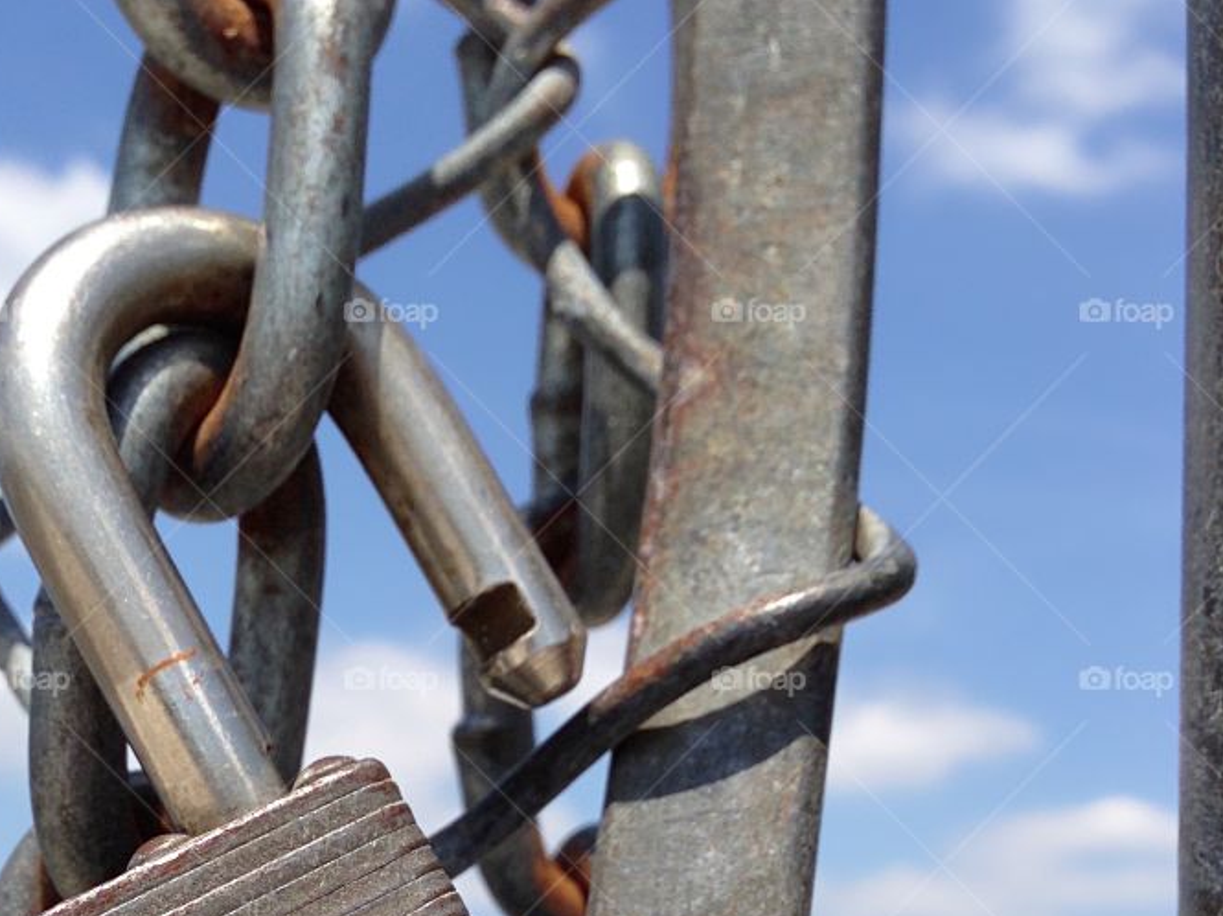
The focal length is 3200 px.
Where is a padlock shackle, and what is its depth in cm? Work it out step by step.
Position in the image: (133, 552)
Edge pixels: (0, 317), (550, 698)
Span in pixels = sqrt((550 - 0)^2 + (698 - 317)^2) = 669 px
Physical span ≈ 3.9 cm
Distance from the camera = focal length * physical span / span in pixels = 3200 * 3.9 / 669 = 18.7 cm
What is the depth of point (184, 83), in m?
0.205
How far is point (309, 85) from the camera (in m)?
0.194
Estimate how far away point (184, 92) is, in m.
0.206
